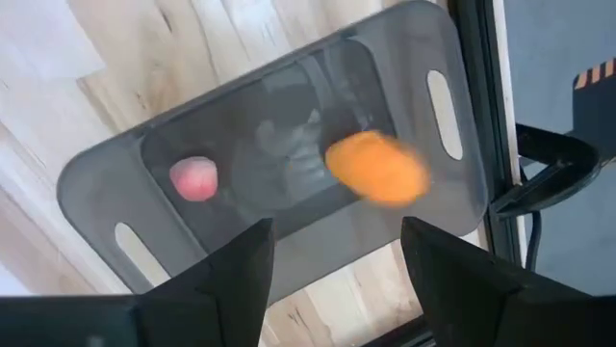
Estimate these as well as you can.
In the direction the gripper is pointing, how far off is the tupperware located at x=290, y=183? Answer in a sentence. Looking down the gripper's axis, the fingertips are behind the tupperware located at x=290, y=183 by 12.9 centimetres.
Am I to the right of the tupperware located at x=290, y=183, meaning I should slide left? yes
